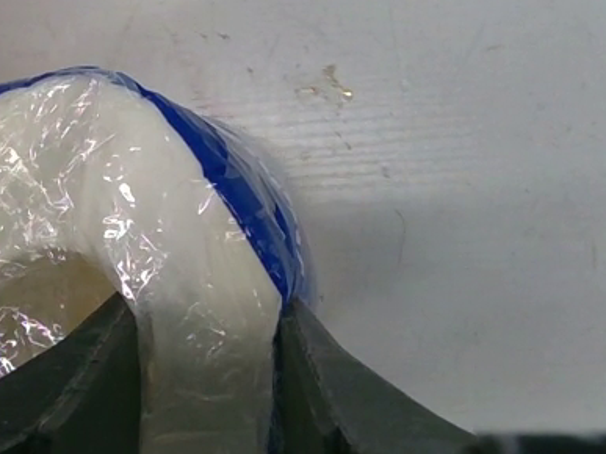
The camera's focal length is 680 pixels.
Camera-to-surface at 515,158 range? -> I'd estimate 10.1 inches.
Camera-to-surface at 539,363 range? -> I'd estimate 10.1 inches.
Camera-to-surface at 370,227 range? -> I'd estimate 10.2 inches.
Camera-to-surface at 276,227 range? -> I'd estimate 5.4 inches.
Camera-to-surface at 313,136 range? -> I'd estimate 10.3 inches.
